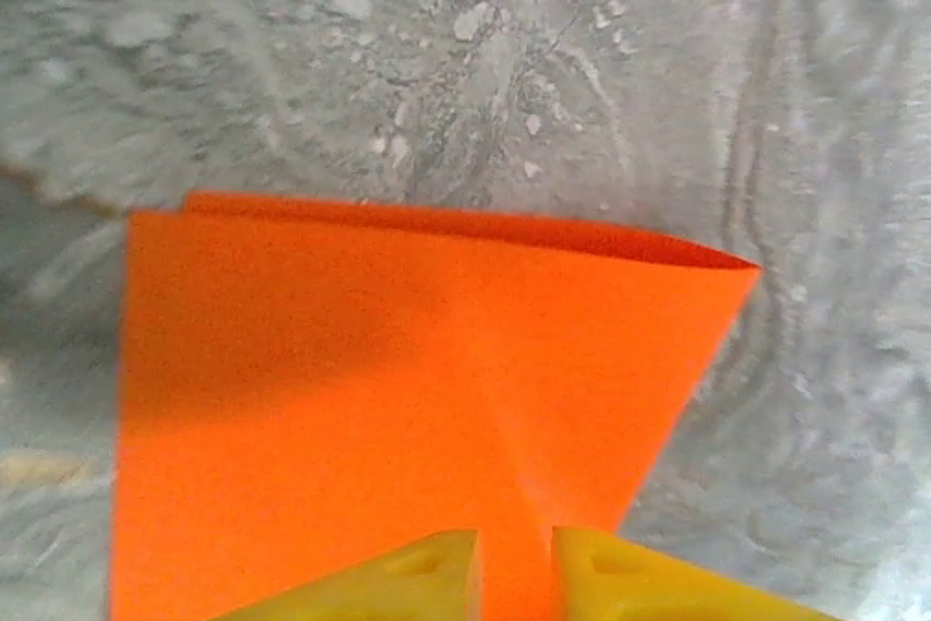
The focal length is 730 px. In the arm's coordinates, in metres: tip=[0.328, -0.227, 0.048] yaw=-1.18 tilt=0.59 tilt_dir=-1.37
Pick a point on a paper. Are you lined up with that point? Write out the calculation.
Paper: pixel (401, 387)
Going straight down, the gripper lands at: (400, 424)
Offset right in the picture ≈ 0.000 m
Offset up in the picture ≈ 0.008 m
Picture right, in the arm's axes = (cos(yaw), sin(yaw)) = (cos(-1.18), sin(-1.18)) = (0.381, -0.925)
Picture up, in the arm's axes = (-sin(yaw), cos(yaw)) = (0.925, 0.381)
Move = offset right · picture right + offset up · picture up = 0.000 · (0.381, -0.925) + 0.008 · (0.925, 0.381) = (0.007, 0.003) m
Target = tip + move = (0.328, -0.227) + (0.007, 0.003) = (0.335, -0.224) m
Distance to move = √(0.007² + 0.003²) = 0.008 m
Lined up (within 0.02 m)? 0.008 < 0.02, so yes
